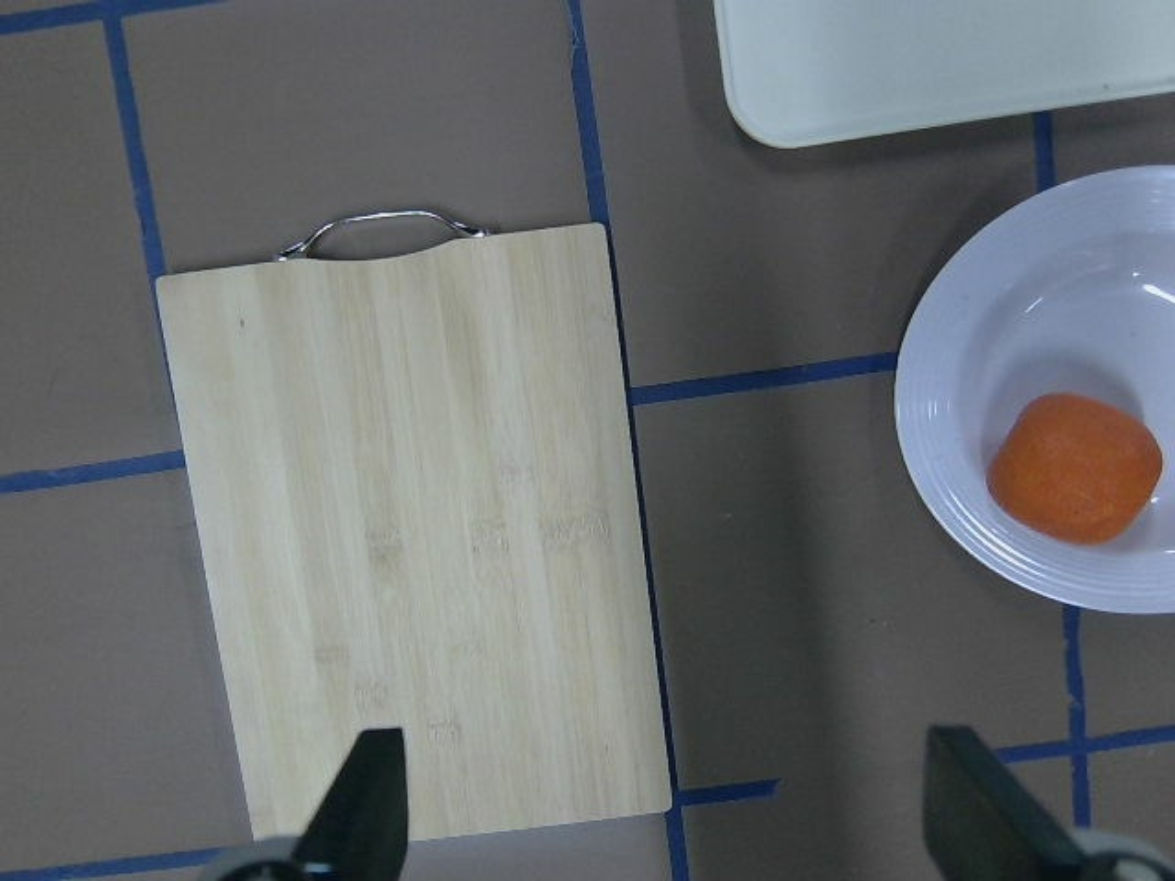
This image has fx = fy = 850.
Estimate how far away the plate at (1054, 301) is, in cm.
44.8
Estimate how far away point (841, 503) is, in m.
0.48
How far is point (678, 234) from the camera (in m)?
0.46
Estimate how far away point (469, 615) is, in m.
0.48
